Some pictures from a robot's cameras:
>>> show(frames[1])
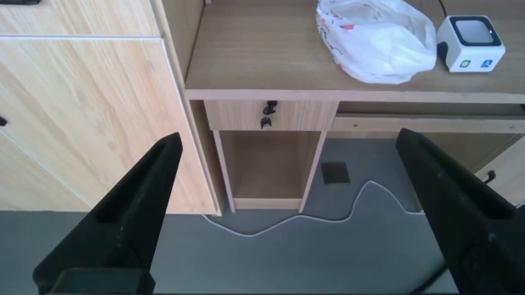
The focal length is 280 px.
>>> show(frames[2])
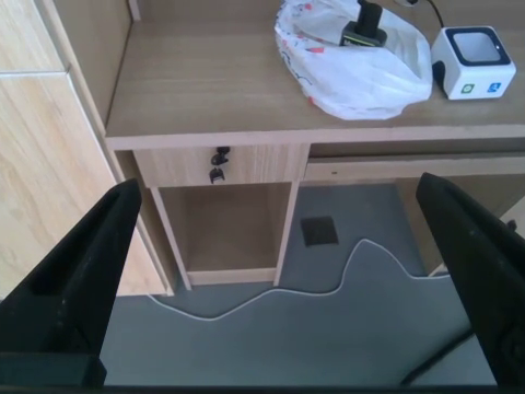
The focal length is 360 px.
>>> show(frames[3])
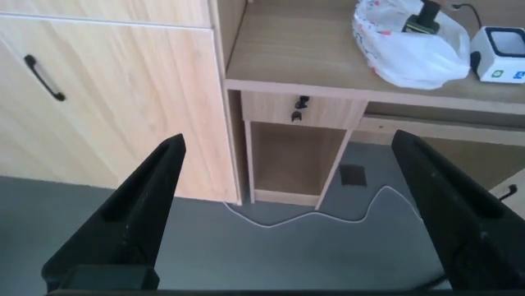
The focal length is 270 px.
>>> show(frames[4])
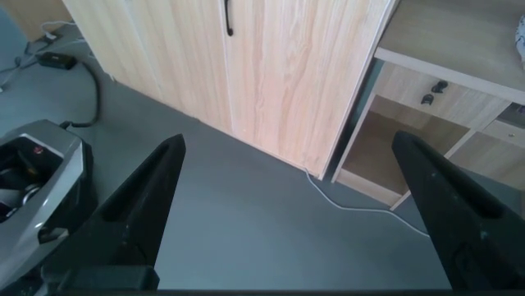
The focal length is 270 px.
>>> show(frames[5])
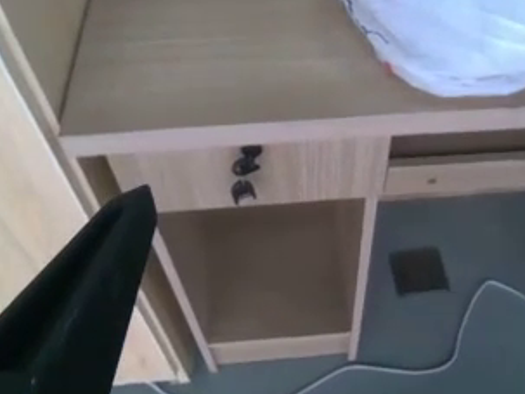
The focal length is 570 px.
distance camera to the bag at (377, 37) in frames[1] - 0.53 metres
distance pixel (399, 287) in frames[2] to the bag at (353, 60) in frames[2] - 0.85 metres
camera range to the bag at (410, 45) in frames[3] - 0.53 metres
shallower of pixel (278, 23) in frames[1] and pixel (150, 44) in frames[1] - pixel (150, 44) in frames[1]
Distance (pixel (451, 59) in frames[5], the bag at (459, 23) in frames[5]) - 0.03 metres
